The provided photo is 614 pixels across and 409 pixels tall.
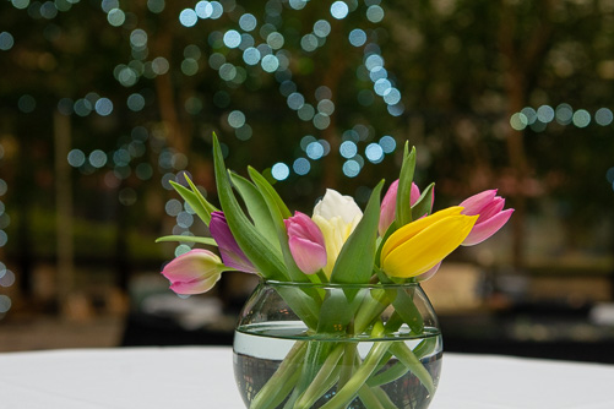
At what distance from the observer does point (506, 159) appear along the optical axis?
7.68 metres

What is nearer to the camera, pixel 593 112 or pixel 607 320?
pixel 607 320

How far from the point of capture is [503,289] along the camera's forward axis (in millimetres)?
4704

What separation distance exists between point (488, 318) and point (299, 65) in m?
4.20

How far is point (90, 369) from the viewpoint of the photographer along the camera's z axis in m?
1.24

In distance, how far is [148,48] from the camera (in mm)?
7295

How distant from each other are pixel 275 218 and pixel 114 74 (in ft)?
22.3

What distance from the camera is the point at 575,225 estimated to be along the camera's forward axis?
7736mm

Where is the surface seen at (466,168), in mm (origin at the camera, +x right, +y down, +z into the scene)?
(1249, -283, 7625)

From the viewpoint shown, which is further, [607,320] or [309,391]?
[607,320]

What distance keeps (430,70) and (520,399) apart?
22.4 ft

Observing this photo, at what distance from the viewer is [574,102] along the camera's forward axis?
304 inches

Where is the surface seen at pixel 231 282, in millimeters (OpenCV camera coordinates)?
(-636, 651, 8083)

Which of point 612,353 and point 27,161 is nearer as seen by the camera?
point 612,353

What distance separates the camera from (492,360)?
4.62 feet

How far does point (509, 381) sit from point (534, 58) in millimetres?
6764

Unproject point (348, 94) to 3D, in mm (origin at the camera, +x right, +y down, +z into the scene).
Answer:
(310, -816, 7221)

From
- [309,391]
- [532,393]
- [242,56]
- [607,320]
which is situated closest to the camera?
[309,391]

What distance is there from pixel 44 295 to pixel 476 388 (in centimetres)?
705

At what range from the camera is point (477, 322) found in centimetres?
279

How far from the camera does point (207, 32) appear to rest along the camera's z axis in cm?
718

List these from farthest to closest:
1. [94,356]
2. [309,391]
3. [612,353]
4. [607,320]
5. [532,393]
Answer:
1. [607,320]
2. [612,353]
3. [94,356]
4. [532,393]
5. [309,391]

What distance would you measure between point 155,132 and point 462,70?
251cm
